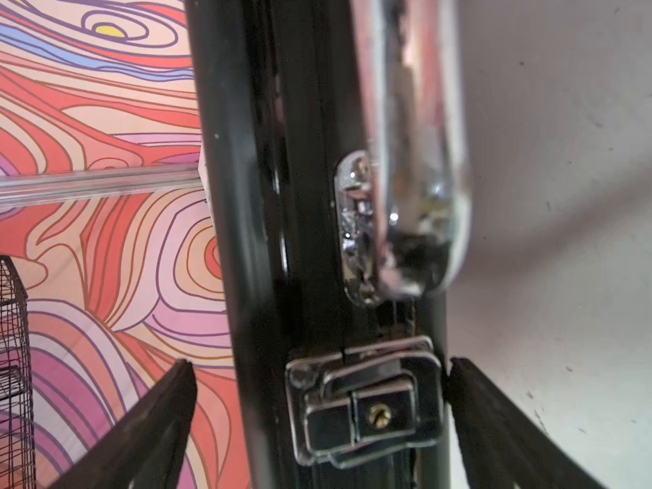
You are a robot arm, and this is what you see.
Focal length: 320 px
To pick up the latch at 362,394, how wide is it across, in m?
0.029

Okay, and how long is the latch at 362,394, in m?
0.041

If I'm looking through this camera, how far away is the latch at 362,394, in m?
0.081

